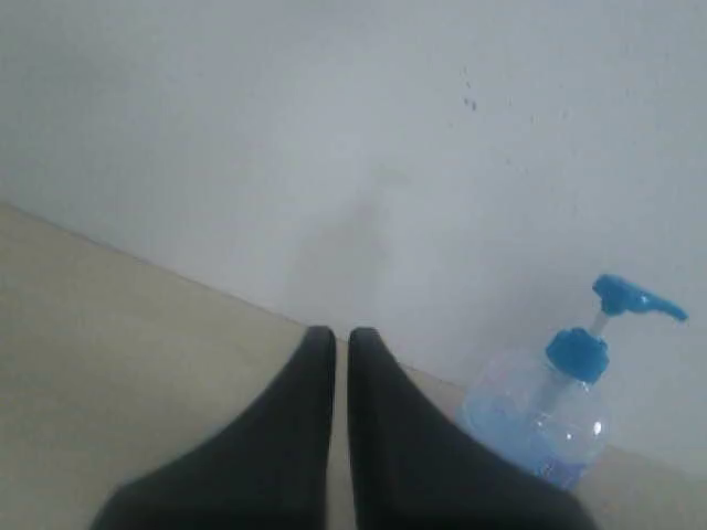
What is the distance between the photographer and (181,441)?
42.0 centimetres

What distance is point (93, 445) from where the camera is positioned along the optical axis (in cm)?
38.9

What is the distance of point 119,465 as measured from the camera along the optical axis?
382mm

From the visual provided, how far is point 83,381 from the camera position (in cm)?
43.7

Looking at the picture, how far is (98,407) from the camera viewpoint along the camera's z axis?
41.9 centimetres

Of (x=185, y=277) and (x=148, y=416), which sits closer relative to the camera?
(x=148, y=416)

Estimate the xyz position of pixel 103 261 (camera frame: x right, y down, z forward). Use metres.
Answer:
(-0.272, 0.023, 0.600)

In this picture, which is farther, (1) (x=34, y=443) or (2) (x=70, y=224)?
(2) (x=70, y=224)

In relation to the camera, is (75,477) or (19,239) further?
(19,239)

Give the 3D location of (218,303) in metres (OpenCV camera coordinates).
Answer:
(-0.149, 0.070, 0.610)

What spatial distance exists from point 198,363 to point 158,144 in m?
0.238

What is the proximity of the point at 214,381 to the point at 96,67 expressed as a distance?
1.101 ft

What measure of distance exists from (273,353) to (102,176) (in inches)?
10.69

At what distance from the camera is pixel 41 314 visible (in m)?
0.489

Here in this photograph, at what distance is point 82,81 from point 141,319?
25.1 centimetres

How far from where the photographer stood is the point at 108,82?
55.8cm

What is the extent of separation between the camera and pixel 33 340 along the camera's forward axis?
457 millimetres

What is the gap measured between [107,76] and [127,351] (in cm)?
27.8

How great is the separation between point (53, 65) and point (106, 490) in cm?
41.9

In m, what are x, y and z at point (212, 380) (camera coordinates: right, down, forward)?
(-0.125, 0.126, 0.492)

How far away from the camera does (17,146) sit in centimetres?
59.4
